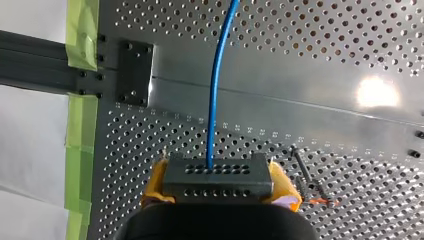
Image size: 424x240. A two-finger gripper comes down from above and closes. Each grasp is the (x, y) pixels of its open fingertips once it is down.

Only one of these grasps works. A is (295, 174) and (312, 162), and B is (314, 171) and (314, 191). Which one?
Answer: A

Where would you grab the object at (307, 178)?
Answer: [[305, 186], [324, 176]]

